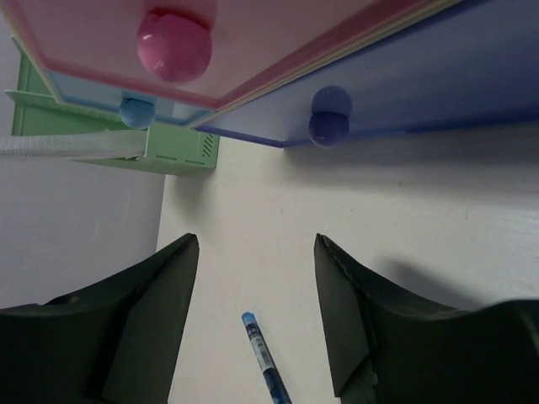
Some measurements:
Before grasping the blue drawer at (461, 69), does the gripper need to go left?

No.

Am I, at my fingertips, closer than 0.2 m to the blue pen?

Yes.

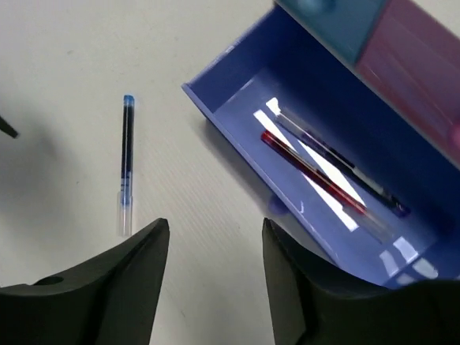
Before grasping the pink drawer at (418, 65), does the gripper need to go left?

No.

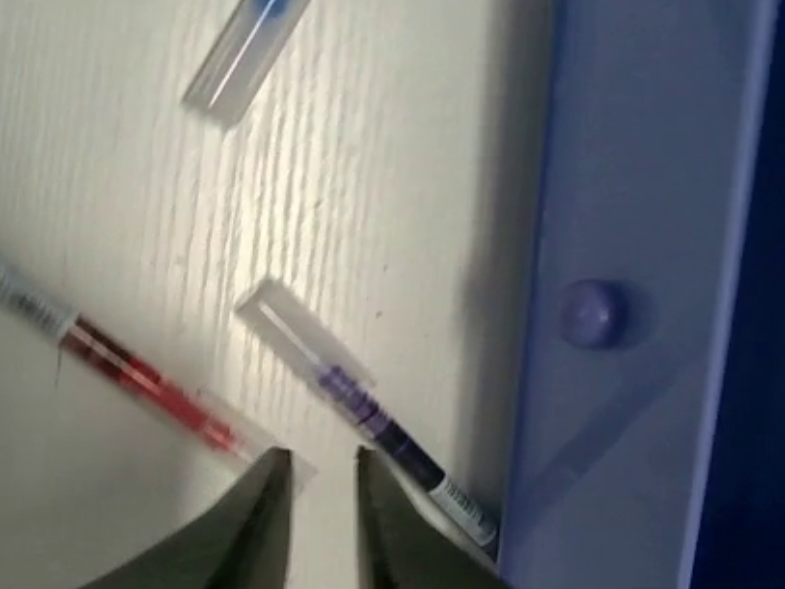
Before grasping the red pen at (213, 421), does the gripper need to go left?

Yes.

